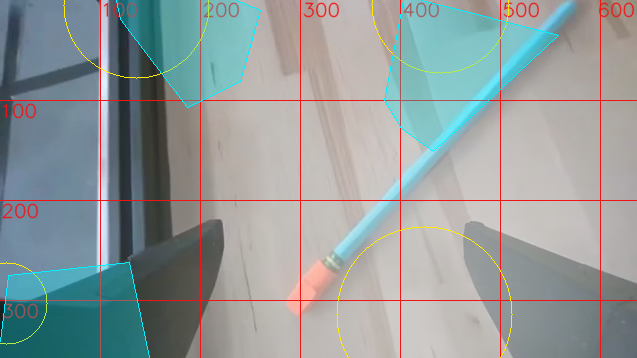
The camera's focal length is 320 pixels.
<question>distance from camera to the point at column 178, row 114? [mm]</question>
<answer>179</answer>
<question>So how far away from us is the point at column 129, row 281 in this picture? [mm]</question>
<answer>64</answer>
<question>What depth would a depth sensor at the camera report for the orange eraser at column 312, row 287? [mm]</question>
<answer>138</answer>
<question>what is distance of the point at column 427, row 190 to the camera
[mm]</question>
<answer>143</answer>
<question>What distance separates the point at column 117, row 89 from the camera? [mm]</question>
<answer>173</answer>
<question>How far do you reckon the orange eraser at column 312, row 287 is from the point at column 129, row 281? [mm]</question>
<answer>86</answer>
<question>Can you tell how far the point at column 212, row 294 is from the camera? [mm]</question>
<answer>151</answer>
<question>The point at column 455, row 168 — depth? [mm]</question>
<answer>143</answer>
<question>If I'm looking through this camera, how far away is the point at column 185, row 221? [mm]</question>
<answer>162</answer>
